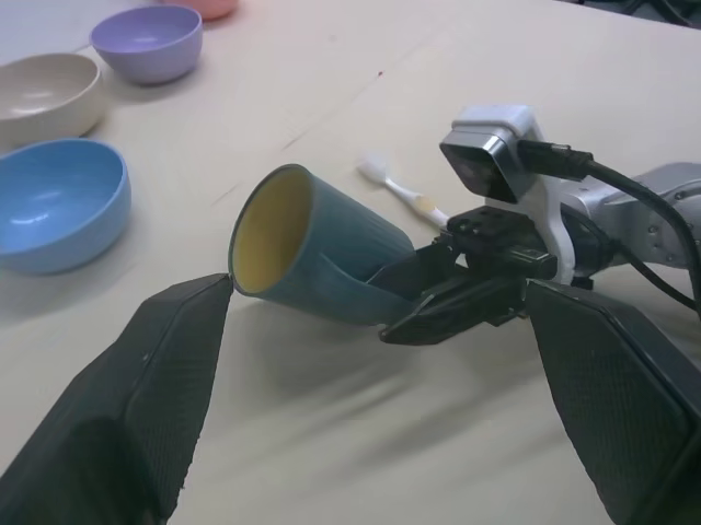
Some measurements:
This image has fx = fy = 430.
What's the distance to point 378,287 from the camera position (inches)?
Somewhere near 10.2 inches.
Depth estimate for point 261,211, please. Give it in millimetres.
It's roughly 278 millimetres from the lens.
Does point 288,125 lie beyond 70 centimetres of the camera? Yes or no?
no
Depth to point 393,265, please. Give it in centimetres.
I'd say 26.3 centimetres.
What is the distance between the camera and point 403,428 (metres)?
Roughly 0.264 metres from the viewpoint.
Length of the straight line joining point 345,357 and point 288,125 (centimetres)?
approx 28.9 centimetres
